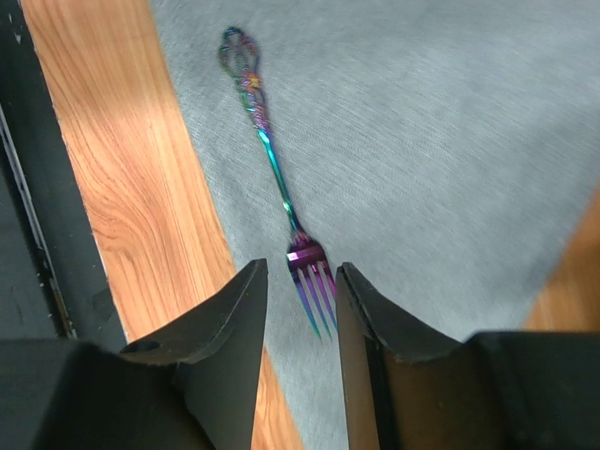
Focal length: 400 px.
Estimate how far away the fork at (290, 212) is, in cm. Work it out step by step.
Actual size ~ 21.1 cm
Endpoints: (228, 27), (331, 334)
Size in pixels = sqrt((331 - 228)**2 + (334 - 27)**2) = 324 px
Depth = focal length * actual size / size in pixels = 400 * 21.1 / 324 = 26.0 cm
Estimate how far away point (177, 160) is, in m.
0.257
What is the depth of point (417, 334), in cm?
8.2
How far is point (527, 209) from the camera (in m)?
0.286
